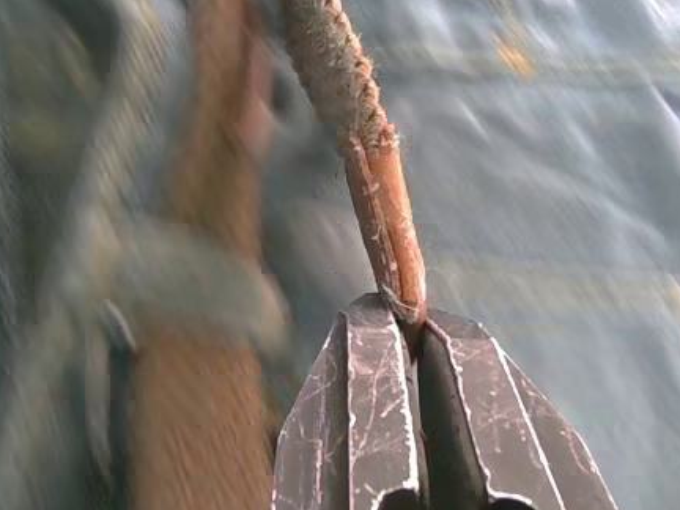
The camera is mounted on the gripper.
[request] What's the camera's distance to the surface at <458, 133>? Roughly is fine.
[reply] Its depth is about 8 in.
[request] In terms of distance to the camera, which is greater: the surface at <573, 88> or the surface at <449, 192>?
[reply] The surface at <573, 88> lies farther out.
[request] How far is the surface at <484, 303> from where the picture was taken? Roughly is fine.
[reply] The camera is 7 in from the surface at <484, 303>.
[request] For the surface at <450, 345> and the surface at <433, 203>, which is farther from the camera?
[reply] It's the surface at <433, 203>.
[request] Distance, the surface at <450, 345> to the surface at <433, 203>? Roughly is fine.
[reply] About 5 in.
